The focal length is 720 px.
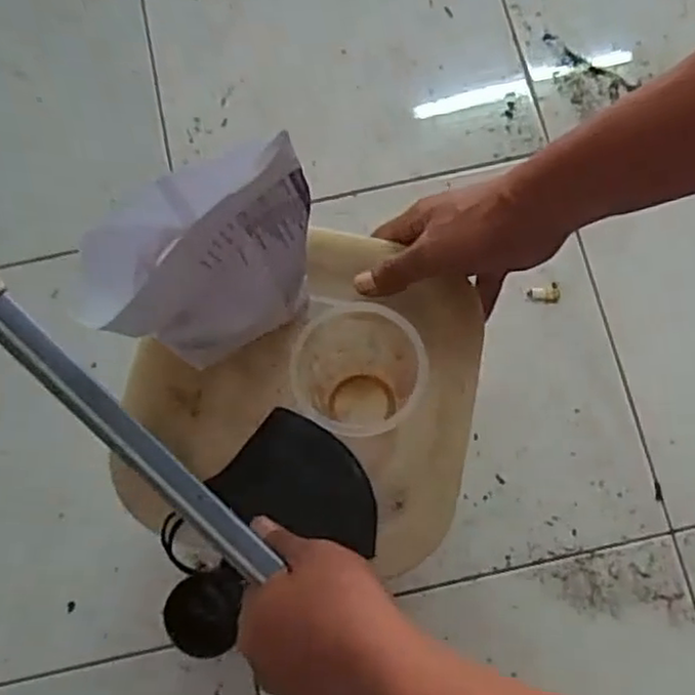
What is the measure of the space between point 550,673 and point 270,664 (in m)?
0.380

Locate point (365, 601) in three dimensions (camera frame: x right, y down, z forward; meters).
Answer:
(0.009, 0.121, 0.346)

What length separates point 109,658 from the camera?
0.663m

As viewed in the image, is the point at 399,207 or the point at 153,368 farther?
the point at 399,207

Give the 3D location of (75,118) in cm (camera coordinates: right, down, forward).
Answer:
(-29.6, -24.9, 78.6)

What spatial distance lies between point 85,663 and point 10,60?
62.7 centimetres

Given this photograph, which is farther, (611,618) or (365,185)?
(365,185)

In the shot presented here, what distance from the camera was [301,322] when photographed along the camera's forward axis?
1.598 feet

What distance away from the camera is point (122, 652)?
2.178 ft

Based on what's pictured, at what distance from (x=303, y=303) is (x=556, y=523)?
356 mm

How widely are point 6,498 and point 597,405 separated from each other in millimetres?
577

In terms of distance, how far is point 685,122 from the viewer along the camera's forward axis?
0.320m

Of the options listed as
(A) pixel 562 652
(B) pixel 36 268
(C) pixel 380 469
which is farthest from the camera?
(B) pixel 36 268

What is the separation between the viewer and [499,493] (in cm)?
68.8

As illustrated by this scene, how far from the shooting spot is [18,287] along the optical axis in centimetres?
74.1

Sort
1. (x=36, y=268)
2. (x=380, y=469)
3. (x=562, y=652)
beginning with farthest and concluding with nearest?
1. (x=36, y=268)
2. (x=562, y=652)
3. (x=380, y=469)

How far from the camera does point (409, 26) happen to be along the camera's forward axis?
81.7 cm

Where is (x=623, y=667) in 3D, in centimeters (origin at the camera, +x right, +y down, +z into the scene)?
(24.4, 28.3, 64.0)

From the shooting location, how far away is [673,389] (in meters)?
0.702

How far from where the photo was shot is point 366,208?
0.764 m

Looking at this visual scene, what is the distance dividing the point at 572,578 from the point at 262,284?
1.416ft

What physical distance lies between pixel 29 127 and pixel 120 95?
0.102m
